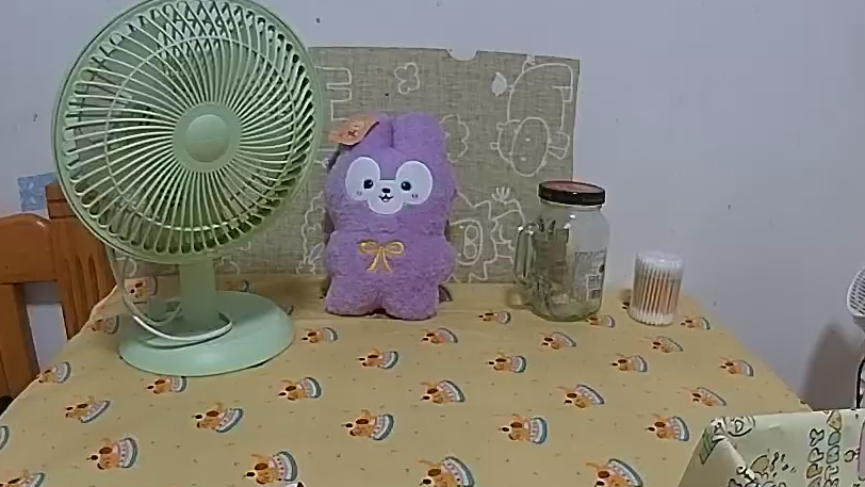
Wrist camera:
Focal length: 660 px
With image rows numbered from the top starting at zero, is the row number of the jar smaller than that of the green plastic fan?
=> No
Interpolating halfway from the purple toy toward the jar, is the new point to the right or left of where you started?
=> Right
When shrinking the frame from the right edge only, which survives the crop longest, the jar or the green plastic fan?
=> The green plastic fan
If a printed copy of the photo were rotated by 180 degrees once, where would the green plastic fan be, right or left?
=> Right
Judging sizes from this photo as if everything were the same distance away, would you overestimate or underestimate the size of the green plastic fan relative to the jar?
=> Overestimate
